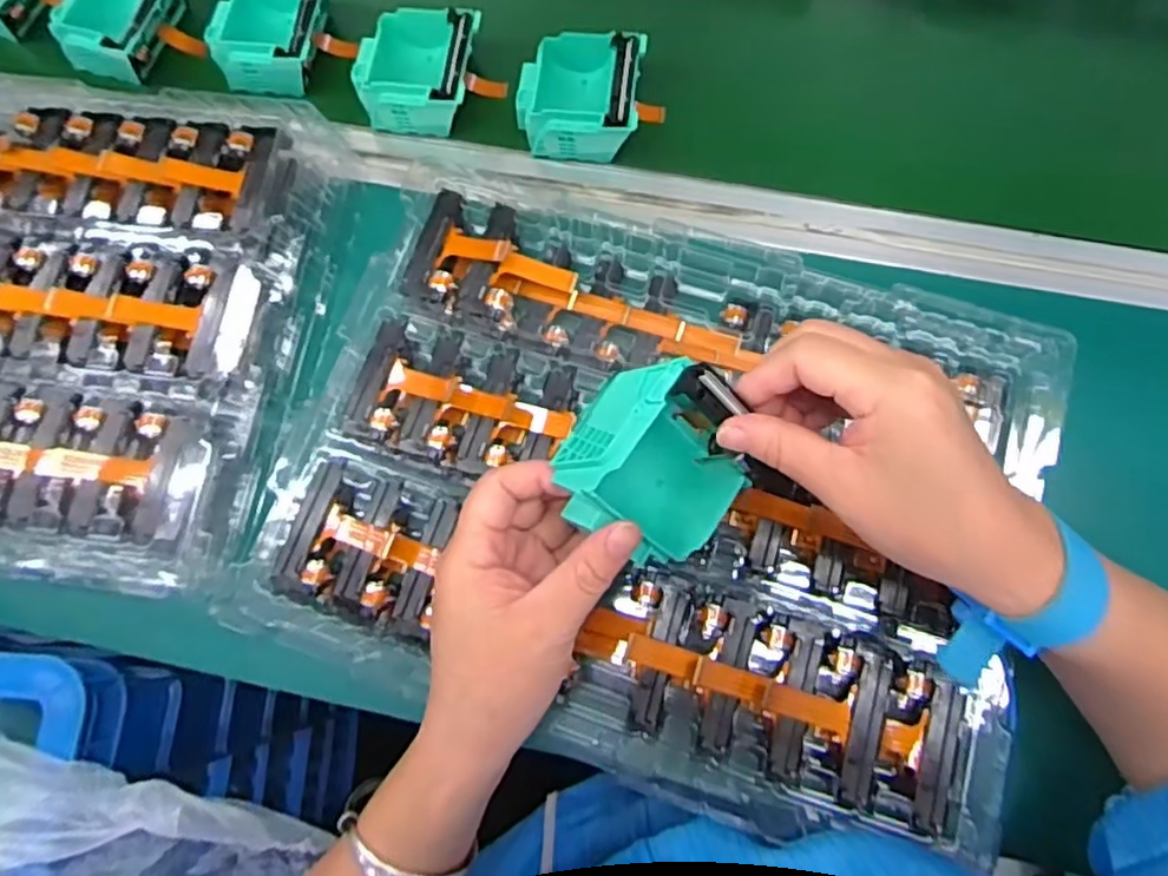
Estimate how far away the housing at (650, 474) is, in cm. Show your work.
Edge pixels: (701, 367), (585, 532)
Physical span ≈ 9.1 cm
Span in pixels = √((701 − 585)² + (532 − 367)²) = 202 px
Focal length ≈ 720 px
Depth = focal length × physical span / span in pixels = 720 × 9.1 / 202 = 32.4 cm
